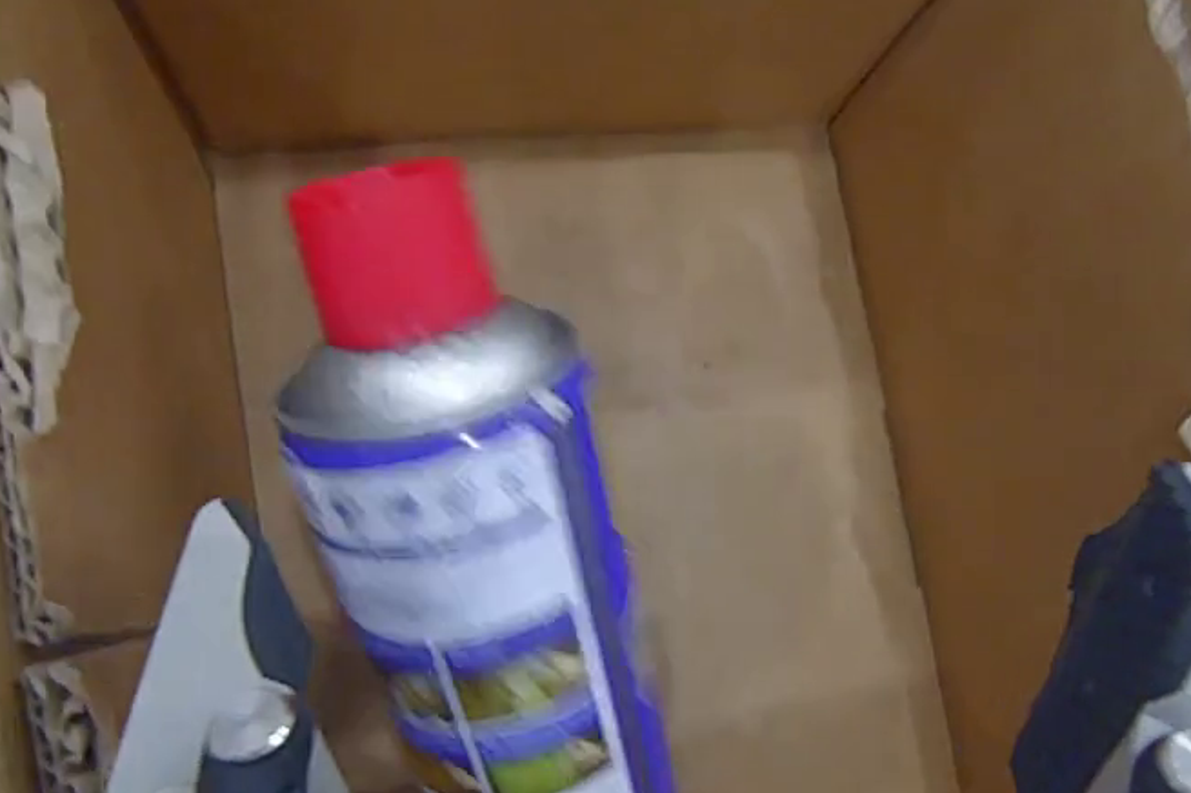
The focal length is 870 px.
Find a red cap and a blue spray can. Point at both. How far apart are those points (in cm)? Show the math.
Red cap: pixel (395, 262), depth: about 15.2 cm
Blue spray can: pixel (444, 468), depth: about 15.4 cm
Offset across the image: about 3.7 cm
Depth offset = 15.4 - 15.2 = 0.2 cm
Distance = sqrt(offset across the image^2 + depth offset^2) = sqrt(3.7^2 + 0.2^2) = 3.7 cm
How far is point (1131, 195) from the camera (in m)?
0.197
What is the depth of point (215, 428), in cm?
23.1
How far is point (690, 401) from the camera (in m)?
0.308
